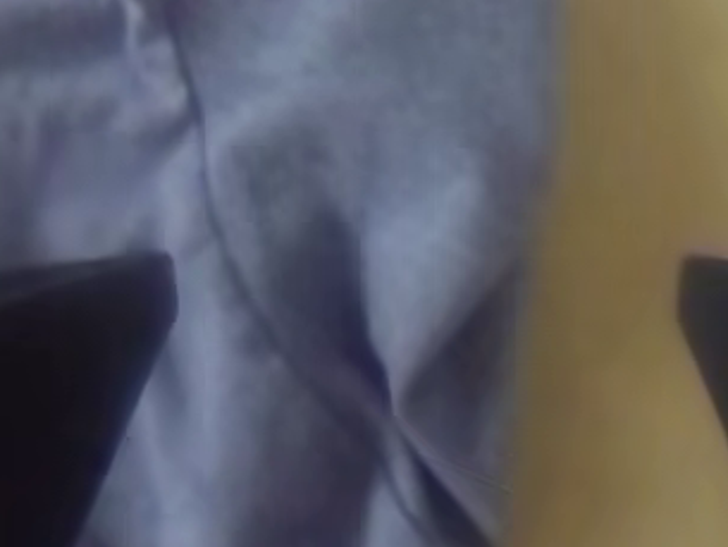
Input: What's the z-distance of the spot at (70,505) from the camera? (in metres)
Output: 0.089 metres
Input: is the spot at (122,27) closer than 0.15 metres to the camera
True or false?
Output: false
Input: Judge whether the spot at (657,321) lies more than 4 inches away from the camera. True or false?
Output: true
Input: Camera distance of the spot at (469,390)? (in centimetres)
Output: 18.8 centimetres
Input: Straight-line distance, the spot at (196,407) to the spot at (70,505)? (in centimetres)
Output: 9.8 centimetres
